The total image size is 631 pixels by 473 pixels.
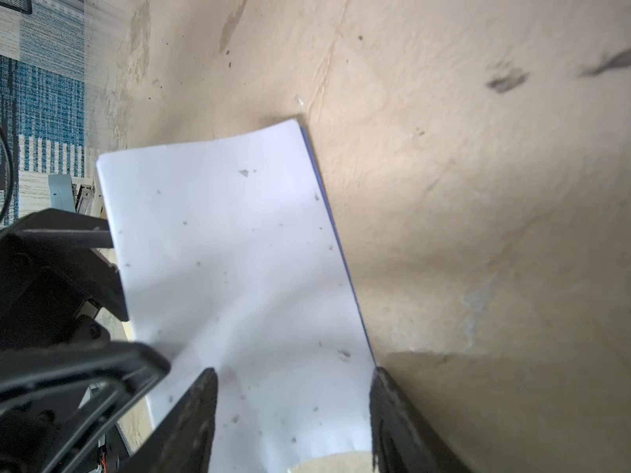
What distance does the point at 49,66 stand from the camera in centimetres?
54.5

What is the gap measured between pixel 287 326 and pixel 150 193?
0.250ft

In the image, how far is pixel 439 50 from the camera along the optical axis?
88 mm

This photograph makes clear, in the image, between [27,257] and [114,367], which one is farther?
[27,257]

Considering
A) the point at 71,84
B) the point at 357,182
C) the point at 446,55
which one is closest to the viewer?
the point at 446,55

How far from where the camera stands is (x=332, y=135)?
0.114 m

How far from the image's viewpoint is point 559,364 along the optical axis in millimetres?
72

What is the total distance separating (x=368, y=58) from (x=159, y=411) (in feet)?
0.474

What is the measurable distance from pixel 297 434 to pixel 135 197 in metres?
0.109

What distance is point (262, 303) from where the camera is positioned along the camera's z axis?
0.109 m

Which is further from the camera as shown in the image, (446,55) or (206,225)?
(206,225)

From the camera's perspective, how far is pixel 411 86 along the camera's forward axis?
0.093 meters

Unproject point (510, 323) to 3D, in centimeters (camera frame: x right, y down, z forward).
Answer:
(5.3, 2.2, 7.8)

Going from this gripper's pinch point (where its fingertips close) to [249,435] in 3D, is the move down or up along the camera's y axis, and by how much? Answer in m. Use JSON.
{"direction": "down", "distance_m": 0.020}

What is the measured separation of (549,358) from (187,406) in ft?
0.318

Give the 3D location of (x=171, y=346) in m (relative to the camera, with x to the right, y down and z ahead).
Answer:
(-0.054, 0.038, 0.095)

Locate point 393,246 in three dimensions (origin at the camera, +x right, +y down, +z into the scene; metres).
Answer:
(0.028, 0.003, 0.098)

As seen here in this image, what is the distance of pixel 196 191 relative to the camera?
11.1 centimetres

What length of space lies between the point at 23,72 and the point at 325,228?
0.812 metres

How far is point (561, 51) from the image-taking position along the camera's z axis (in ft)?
0.232

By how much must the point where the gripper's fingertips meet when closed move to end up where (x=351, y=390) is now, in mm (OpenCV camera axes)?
(21, 6, 10)

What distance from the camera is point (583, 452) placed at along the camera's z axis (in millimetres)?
69

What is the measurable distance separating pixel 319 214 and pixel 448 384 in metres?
0.072

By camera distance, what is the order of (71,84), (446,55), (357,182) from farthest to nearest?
(71,84) → (357,182) → (446,55)

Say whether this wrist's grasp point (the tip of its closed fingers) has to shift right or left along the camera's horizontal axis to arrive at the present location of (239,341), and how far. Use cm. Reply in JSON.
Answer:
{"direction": "left", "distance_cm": 2.3}

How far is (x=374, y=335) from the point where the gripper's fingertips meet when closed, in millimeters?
34

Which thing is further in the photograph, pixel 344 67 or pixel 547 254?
pixel 344 67
